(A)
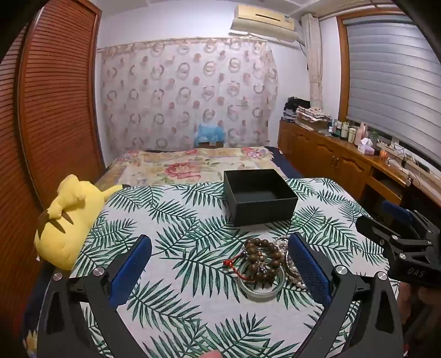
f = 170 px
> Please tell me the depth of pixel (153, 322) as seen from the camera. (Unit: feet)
0.5 ft.
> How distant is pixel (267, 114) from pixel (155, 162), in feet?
5.3 ft.
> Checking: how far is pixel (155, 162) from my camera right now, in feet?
4.2 ft.
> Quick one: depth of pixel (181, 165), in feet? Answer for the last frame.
4.1 ft.
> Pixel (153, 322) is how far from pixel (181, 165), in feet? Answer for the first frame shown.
3.9 ft.
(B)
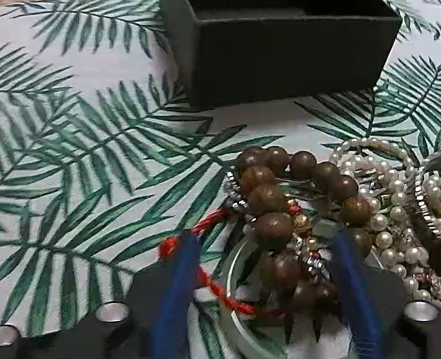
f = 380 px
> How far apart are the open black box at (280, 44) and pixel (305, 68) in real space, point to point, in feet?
0.1 ft.
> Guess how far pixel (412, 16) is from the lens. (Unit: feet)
1.1 ft.
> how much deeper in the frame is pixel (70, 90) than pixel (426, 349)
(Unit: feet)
0.5 ft.
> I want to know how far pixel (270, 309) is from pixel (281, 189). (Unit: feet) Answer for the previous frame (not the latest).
0.9 ft.
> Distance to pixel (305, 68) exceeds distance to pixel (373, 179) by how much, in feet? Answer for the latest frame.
0.1 ft.
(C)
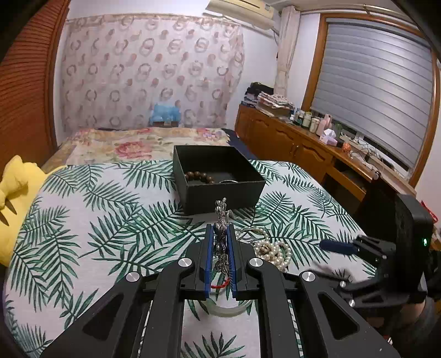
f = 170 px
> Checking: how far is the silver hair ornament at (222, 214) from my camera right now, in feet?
0.4 ft.
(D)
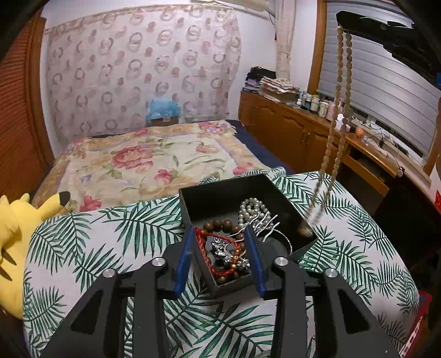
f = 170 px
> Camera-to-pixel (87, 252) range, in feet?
0.6 ft.
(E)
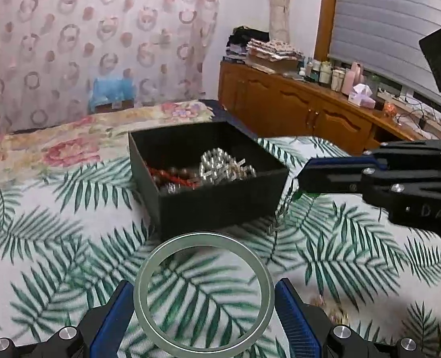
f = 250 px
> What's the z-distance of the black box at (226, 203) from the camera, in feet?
0.7 ft.
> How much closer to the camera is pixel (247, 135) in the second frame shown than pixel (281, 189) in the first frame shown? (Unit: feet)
0.6 ft.
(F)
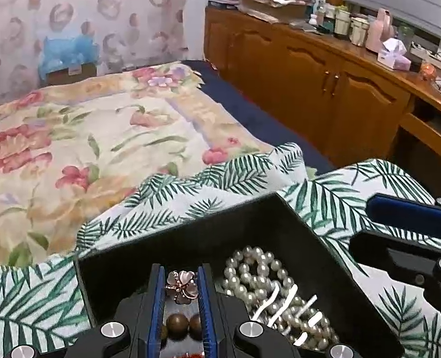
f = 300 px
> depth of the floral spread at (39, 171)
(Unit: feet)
2.2 ft.
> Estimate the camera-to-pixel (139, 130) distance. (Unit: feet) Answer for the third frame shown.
4.0 ft.
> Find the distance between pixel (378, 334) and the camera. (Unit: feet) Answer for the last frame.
0.4 ft.
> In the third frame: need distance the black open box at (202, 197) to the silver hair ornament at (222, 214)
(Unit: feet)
0.4 ft.
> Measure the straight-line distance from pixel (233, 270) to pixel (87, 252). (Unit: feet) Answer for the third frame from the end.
0.6 ft.
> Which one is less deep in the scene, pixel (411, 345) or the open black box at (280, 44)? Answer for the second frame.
Pixel (411, 345).
